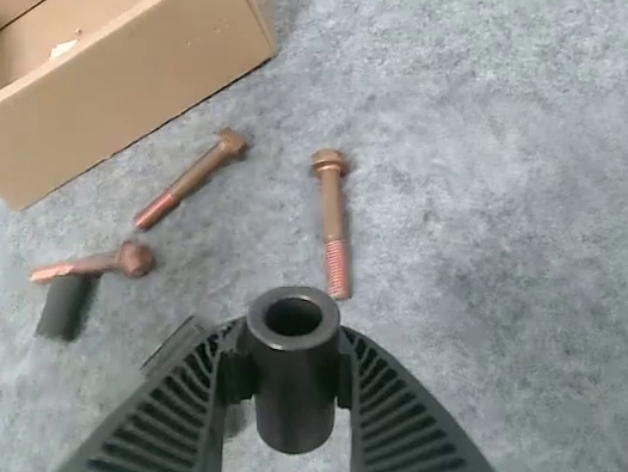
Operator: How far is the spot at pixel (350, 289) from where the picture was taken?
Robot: The depth is 24.2 centimetres.
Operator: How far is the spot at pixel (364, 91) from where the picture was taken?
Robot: The depth is 28.6 centimetres.
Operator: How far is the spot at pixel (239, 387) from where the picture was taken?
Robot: The depth is 11.8 centimetres.
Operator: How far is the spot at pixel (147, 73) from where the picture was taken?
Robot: The depth is 27.9 centimetres.
